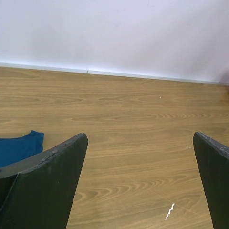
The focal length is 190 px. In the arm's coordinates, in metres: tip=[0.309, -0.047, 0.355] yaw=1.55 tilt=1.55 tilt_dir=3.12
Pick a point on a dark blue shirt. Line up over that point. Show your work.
Dark blue shirt: pixel (11, 148)
Where the gripper would land: (94, 213)
Offset right in the image ≈ -0.205 m
Offset up in the image ≈ 0.117 m
Image right, in the arm's axes = (cos(yaw), sin(yaw)) = (cos(1.55), sin(1.55)) = (0.021, 1.000)
Image up, in the arm's axes = (-sin(yaw), cos(yaw)) = (-1.000, 0.021)
Move = offset right × image right + offset up × image up = -0.205 × (0.021, 1.000) + 0.117 × (-1.000, 0.021) = (-0.121, -0.203) m
Target = tip + move = (0.309, -0.047) + (-0.121, -0.203) = (0.188, -0.250) m
Length of the move = √((-0.121)² + (-0.203)²) = 0.236 m
Lined up before the move (within 0.02 m)? 0.236 ≥ 0.02, so no
